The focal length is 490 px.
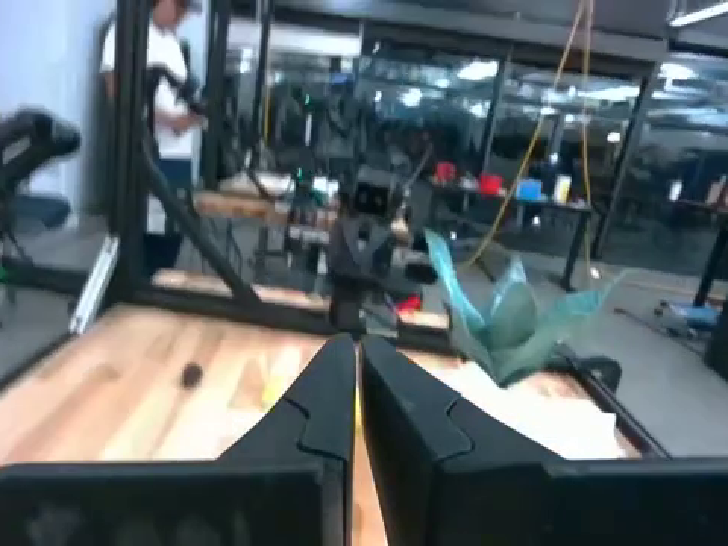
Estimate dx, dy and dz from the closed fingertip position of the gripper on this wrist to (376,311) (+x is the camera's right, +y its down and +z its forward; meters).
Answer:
(0.018, 0.043, 0.680)

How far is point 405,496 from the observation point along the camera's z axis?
0.246 ft

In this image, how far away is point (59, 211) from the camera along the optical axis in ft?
7.966

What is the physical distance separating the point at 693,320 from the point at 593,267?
1.135 m

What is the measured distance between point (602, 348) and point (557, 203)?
161.4 cm

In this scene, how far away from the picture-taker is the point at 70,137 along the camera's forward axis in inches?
30.56

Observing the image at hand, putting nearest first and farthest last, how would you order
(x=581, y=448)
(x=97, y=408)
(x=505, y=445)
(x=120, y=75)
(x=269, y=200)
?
(x=505, y=445), (x=581, y=448), (x=97, y=408), (x=120, y=75), (x=269, y=200)

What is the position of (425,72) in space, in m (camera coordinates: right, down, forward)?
(0.522, -1.736, 4.323)

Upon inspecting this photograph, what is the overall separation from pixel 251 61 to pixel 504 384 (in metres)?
3.858

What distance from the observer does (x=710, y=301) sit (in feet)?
13.282

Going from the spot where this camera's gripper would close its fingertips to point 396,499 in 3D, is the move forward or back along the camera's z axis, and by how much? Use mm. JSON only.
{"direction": "back", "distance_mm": 30}

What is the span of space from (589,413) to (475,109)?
432.1cm

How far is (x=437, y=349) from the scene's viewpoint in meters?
0.766

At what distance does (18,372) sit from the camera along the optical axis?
0.522m

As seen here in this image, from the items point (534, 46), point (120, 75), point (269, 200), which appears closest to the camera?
point (120, 75)

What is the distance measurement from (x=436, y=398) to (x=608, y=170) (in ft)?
16.570

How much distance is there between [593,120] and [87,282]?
15.311ft

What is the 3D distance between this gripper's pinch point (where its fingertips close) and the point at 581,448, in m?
0.405

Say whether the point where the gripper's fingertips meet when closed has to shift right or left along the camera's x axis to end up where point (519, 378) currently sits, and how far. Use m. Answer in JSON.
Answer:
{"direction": "right", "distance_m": 0.148}

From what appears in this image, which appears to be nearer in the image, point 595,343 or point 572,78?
point 595,343

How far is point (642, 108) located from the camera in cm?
440.3

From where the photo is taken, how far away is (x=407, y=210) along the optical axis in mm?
563

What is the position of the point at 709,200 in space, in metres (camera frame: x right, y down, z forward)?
(2.426, -0.508, 3.686)

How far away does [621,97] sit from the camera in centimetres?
441.3

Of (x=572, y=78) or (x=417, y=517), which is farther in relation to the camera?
(x=572, y=78)

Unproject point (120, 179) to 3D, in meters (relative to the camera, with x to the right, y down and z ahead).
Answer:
(-0.354, -0.136, 0.689)
